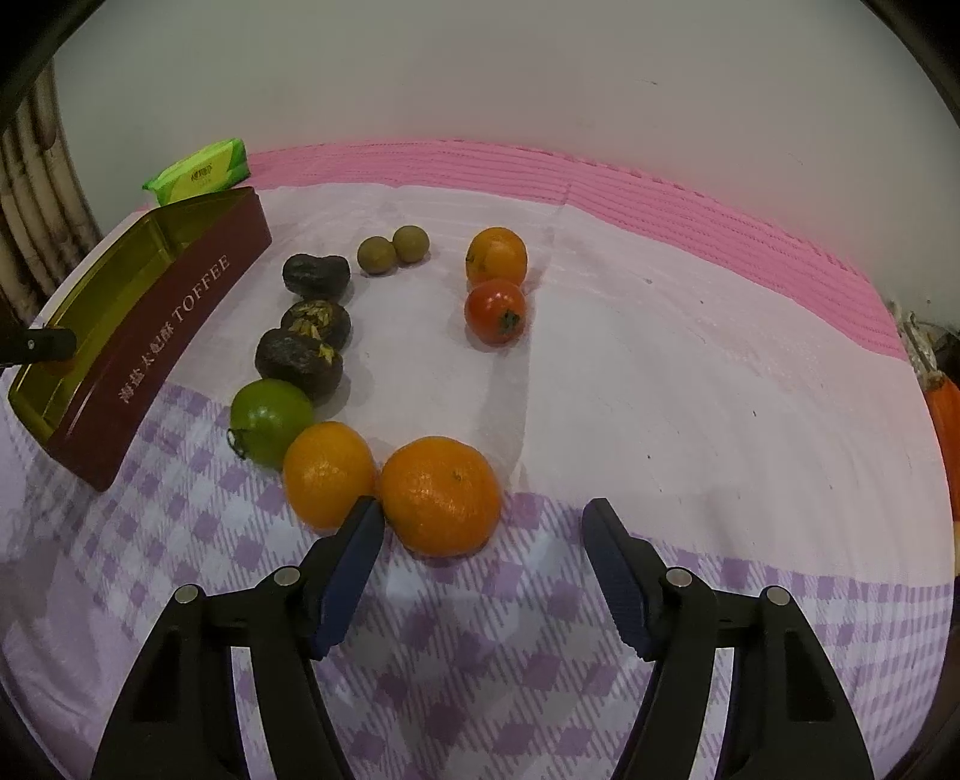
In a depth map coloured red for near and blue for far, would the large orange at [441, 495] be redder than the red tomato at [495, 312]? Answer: yes
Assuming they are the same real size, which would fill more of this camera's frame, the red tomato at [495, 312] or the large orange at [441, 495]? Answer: the large orange
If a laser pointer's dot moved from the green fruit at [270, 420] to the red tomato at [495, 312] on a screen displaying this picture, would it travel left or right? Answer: right
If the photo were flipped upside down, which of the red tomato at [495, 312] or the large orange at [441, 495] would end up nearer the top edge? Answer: the large orange
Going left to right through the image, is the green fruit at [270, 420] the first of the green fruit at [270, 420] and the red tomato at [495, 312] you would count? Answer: yes
